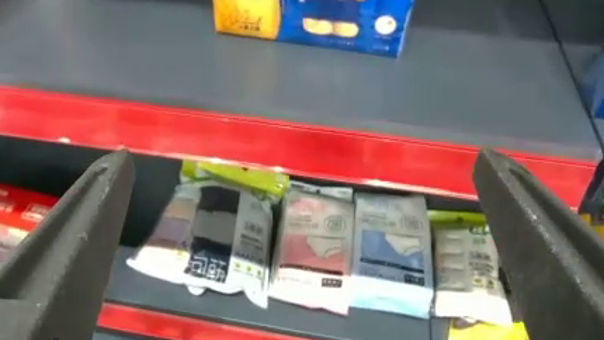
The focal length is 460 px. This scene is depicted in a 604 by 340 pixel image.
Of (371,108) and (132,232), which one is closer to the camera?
(371,108)

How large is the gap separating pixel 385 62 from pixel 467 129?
0.315 feet

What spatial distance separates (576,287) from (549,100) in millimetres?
340

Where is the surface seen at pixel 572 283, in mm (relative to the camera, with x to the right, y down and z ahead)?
(50, 21, 87)

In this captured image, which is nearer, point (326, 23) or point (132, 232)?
point (326, 23)

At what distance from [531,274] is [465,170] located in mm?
255

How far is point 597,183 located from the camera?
35.0 cm

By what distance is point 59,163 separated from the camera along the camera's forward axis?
30.37 inches

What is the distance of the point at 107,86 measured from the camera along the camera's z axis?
1.135ft

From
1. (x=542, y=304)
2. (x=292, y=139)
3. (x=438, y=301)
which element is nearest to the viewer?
(x=542, y=304)

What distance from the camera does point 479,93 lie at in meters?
0.378

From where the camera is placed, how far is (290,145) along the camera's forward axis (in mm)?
342

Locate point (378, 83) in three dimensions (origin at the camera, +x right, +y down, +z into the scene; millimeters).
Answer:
(61, -70, 375)

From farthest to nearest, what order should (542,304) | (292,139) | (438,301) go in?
(438,301) > (292,139) > (542,304)

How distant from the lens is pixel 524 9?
478 mm

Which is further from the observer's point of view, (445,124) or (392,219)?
(392,219)

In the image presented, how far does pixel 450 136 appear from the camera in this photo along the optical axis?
0.339 metres

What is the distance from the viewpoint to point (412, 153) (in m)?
0.341

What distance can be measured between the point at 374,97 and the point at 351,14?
0.072 m

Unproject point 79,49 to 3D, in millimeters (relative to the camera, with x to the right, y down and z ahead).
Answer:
(-191, -104, 378)

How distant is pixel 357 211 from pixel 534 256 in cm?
67.5

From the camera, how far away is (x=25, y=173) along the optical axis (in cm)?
76.5

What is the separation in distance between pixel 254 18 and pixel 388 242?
47.0 cm
